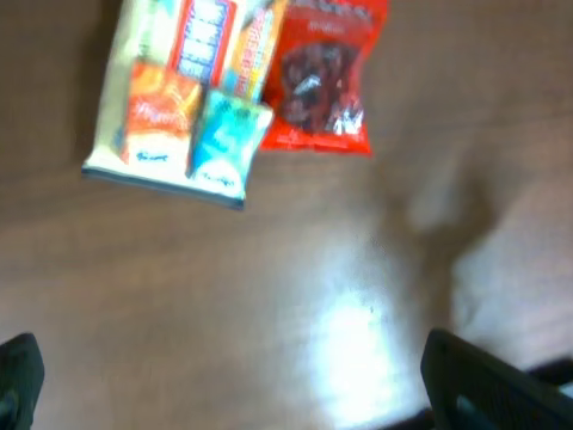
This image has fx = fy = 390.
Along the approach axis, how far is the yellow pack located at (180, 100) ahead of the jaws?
Close to 8.9in.
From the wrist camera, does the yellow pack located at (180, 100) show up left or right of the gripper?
For the yellow pack located at (180, 100), it's left.
